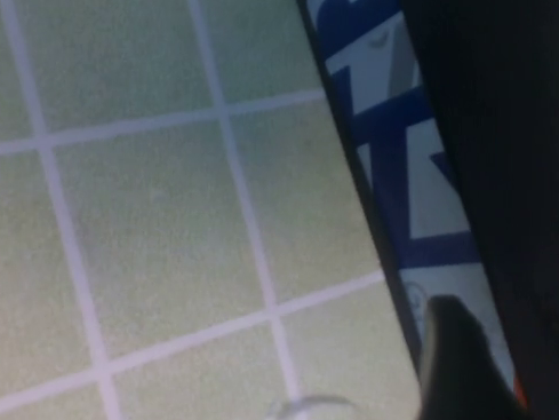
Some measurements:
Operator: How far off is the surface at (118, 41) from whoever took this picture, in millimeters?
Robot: 155 mm
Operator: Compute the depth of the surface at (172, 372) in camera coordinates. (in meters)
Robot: 0.160 m
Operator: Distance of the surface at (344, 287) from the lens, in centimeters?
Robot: 18.3 cm
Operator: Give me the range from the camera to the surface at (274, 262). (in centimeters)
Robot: 17.5 cm
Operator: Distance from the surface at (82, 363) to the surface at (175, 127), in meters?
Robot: 0.055 m
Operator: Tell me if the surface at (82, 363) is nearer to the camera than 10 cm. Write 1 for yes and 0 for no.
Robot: 0
